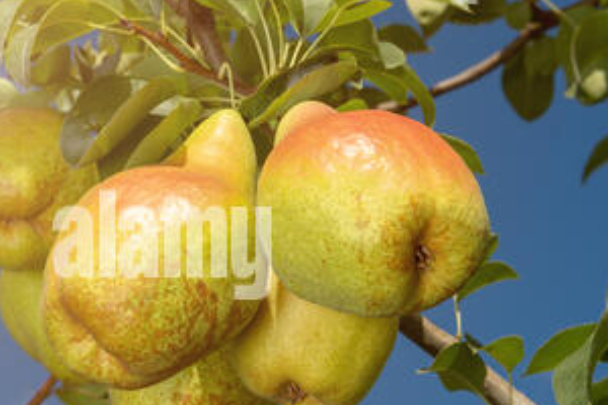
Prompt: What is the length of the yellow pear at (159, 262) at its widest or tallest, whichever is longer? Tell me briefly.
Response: Best guess, 9.5 cm.

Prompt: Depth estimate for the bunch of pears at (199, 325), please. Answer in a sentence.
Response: Its depth is about 39.3 cm.

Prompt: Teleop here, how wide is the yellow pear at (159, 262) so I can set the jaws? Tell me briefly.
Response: 6.6 cm, roughly.

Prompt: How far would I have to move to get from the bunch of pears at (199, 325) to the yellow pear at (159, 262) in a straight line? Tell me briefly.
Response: Roughly 2.4 cm in a straight line.

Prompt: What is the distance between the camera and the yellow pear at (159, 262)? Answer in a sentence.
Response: That's 38.7 cm.

